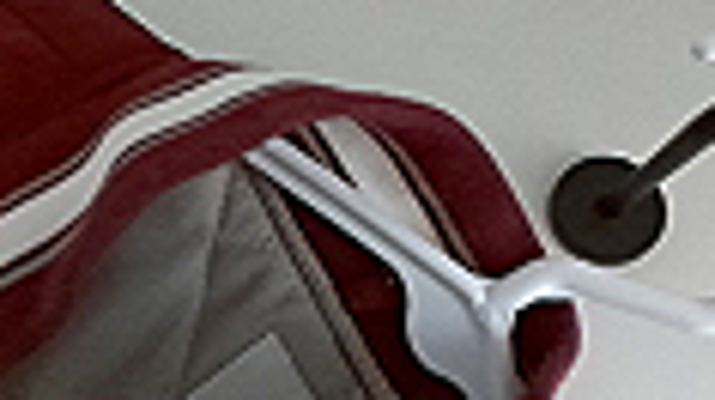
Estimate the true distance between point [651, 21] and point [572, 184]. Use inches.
Roughly 3.6in.

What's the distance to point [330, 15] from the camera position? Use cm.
Roughly 26.5cm.

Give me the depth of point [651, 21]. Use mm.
Roughly 249mm.

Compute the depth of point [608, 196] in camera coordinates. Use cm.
Roughly 22.9cm.

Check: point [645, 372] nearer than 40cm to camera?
Yes.

